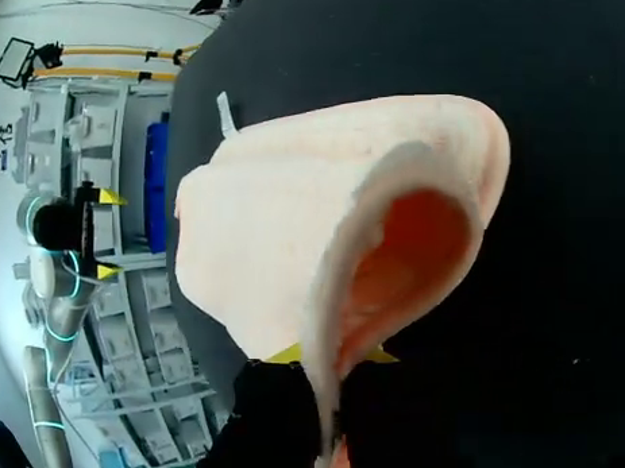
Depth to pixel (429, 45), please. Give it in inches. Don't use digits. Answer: four inches
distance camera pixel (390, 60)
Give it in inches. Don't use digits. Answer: five inches
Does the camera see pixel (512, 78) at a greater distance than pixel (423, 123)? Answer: no
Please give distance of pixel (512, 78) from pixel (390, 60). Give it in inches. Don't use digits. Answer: three inches
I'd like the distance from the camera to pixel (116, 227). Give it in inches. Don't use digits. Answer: sixty-nine inches
